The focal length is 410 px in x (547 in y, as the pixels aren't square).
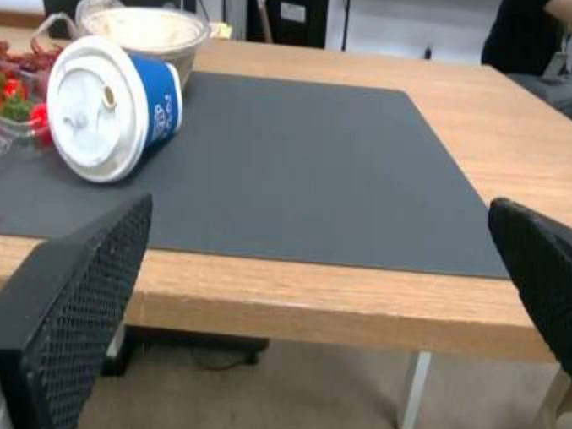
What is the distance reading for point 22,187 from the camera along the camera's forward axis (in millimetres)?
329

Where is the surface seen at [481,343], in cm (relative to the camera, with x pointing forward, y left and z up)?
(24.8, -11.7, -5.8)

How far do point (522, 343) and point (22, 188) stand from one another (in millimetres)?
370

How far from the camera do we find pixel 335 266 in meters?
0.279

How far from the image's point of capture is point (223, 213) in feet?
1.053

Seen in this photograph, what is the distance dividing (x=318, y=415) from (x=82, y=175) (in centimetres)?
92.1

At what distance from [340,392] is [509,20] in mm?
1296

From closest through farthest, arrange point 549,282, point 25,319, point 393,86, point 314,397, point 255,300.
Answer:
point 25,319
point 549,282
point 255,300
point 393,86
point 314,397

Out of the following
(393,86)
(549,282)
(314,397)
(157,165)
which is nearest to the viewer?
(549,282)

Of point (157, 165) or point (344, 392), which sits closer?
point (157, 165)

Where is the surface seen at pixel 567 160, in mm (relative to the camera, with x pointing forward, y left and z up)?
(453, -313, 45)

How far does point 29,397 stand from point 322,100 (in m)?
0.531

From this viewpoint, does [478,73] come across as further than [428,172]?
Yes

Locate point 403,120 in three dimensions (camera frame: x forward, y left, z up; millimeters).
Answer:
(526, -151, 91)

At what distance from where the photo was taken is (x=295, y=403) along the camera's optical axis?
44.53 inches

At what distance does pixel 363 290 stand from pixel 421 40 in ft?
9.297

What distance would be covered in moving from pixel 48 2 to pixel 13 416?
785mm

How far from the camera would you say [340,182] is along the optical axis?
0.372 meters

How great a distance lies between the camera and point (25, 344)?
0.211ft

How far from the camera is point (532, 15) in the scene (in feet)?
4.992

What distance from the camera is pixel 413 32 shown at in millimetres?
2766

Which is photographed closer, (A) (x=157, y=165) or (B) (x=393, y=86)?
(A) (x=157, y=165)

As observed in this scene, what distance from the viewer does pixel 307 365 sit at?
123.5cm
